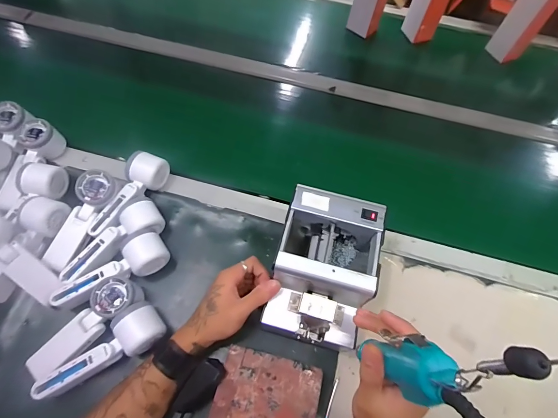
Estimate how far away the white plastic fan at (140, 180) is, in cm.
54.8
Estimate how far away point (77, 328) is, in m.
0.44
